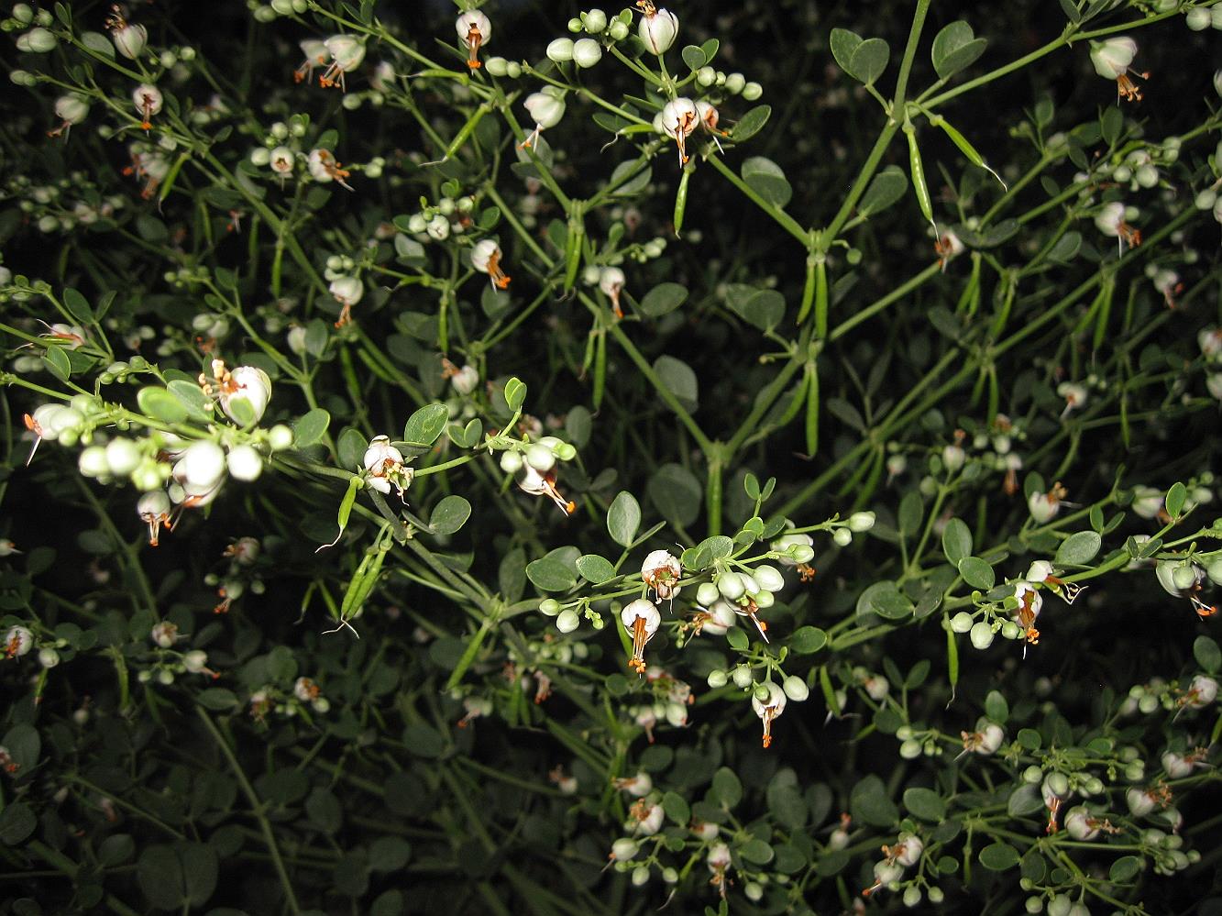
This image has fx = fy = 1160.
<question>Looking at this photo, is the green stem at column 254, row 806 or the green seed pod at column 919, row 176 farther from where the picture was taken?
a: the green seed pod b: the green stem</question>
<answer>b</answer>
